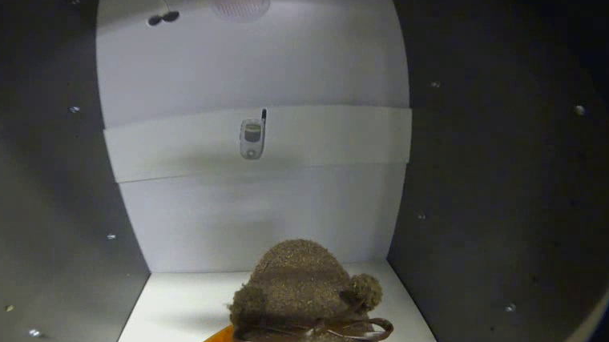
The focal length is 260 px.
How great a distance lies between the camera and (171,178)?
0.25 metres

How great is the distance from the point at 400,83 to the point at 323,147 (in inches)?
4.76

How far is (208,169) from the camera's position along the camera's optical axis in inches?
9.96

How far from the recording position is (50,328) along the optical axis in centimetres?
8.6

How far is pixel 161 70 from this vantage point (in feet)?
0.70

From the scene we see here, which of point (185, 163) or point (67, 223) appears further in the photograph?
point (185, 163)

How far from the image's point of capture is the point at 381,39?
0.796 ft

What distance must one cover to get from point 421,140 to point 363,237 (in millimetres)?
149

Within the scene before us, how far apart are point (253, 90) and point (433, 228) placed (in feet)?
0.76

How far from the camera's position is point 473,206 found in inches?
7.22

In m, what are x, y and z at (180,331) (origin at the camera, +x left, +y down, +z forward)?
(0.116, 0.180, 0.190)

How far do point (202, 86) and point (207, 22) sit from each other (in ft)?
0.27

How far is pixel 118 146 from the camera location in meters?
0.23

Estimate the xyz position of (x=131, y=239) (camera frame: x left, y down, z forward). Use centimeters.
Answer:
(20.2, 8.8, 24.9)

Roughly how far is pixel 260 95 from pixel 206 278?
0.816ft

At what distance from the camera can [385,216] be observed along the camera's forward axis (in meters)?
0.30

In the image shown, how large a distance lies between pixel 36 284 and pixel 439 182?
1.165 feet

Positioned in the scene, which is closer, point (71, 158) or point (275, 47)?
point (71, 158)

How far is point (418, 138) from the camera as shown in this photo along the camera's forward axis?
0.26m

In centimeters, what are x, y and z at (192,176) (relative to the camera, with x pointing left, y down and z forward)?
(11.3, 0.4, 25.2)

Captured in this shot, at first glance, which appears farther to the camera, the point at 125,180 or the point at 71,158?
the point at 125,180
